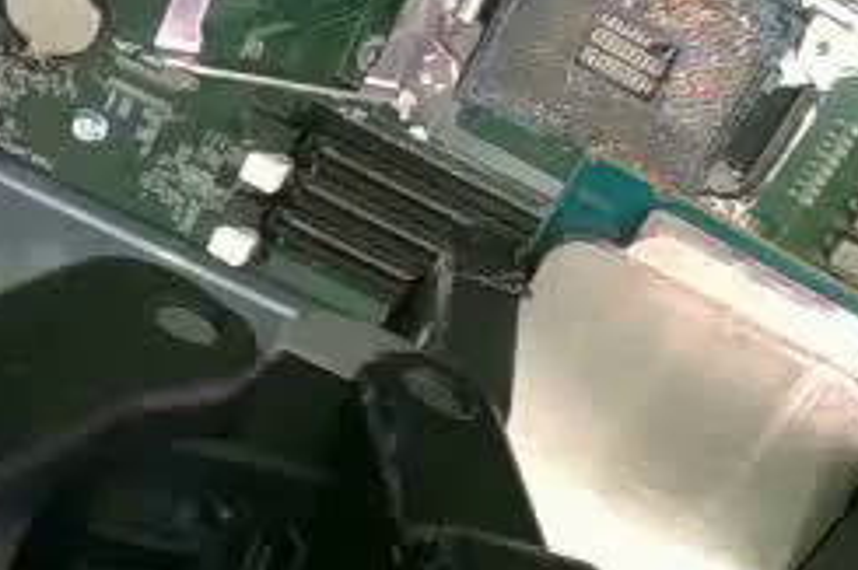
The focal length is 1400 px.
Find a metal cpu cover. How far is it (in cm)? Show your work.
Pixel: (698, 445)
Edges: (535, 288), (802, 555)
Size in pixels = sqrt((802 - 535)^2 + (555 - 288)^2) = 378 px
Real size: about 4.1 cm
Depth = focal length * real size / size in pixels = 1400 * 4.1 / 378 = 15.2 cm
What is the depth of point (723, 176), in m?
0.316
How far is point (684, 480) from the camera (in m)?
0.148
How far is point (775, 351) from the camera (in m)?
0.140
